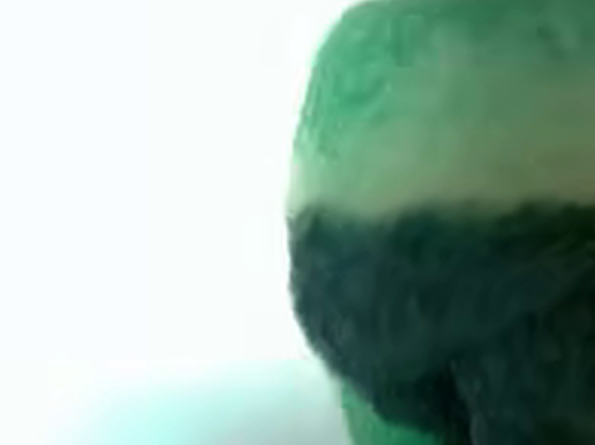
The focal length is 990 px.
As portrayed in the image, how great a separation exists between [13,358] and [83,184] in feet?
0.058

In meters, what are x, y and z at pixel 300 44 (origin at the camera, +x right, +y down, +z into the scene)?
(0.000, -0.015, 0.083)

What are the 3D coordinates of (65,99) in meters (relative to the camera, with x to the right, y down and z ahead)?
(-0.017, -0.010, 0.083)

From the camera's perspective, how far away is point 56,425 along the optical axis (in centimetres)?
9.8

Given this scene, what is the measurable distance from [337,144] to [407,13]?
13 millimetres

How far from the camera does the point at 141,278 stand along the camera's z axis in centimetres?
9.1

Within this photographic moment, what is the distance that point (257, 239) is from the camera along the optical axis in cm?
9.0

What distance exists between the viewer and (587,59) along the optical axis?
8.2cm

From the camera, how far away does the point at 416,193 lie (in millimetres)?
82

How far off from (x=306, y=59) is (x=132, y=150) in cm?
1.6

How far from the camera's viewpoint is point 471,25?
82mm

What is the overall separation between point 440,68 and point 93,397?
0.043 m

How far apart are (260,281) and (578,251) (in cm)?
2.9

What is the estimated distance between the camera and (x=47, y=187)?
8.6 cm

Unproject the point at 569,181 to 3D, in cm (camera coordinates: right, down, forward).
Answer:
(2.3, -0.3, 8.2)

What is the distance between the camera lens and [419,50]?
8.3 centimetres

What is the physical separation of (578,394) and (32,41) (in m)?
0.050

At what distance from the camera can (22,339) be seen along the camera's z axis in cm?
9.3
